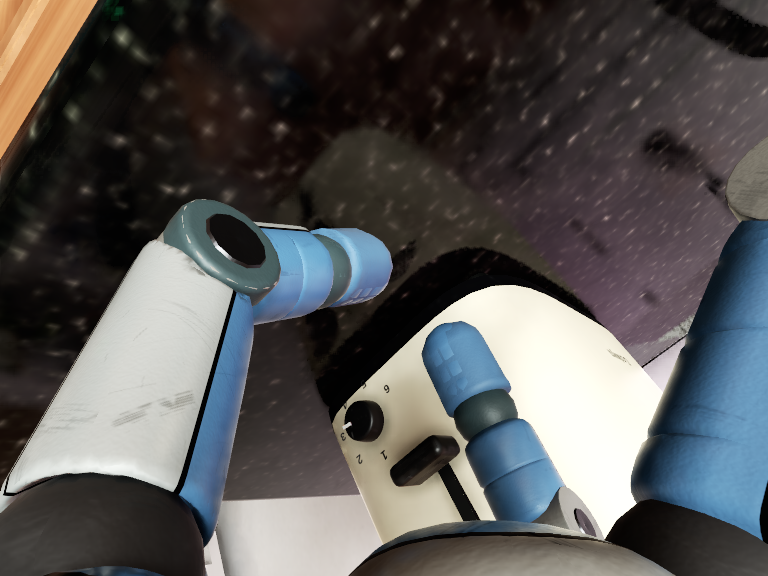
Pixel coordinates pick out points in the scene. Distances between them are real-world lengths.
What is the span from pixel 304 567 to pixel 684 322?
0.690 m

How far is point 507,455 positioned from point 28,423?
22.3 cm

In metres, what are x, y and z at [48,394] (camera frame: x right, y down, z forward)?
(-0.151, 0.048, 0.225)

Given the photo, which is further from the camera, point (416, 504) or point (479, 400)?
point (416, 504)

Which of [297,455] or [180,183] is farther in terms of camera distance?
[297,455]

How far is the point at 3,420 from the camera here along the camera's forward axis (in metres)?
0.225

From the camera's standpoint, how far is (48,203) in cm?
16.4

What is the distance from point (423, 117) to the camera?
7.93 inches

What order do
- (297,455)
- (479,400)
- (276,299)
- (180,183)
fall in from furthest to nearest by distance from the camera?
1. (297,455)
2. (180,183)
3. (479,400)
4. (276,299)

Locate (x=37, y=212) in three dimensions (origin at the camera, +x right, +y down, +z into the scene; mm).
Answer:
(-115, -25, 165)

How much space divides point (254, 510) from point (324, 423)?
2.271 ft

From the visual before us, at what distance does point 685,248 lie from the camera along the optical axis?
402 millimetres

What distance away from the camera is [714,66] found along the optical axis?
0.254 m

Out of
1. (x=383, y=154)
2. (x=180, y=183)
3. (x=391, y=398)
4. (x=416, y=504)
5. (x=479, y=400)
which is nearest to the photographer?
(x=479, y=400)

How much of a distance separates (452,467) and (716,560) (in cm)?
22.1

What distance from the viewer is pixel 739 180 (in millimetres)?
70

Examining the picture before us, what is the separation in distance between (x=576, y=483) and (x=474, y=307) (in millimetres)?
100

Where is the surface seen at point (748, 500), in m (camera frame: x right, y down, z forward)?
(0.033, 0.019, 0.045)

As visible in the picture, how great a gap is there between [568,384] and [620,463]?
0.136 ft

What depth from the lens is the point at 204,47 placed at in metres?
0.150

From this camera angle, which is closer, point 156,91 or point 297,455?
point 156,91

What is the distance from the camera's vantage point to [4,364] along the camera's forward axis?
203 millimetres

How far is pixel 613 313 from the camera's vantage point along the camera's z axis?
1.434ft
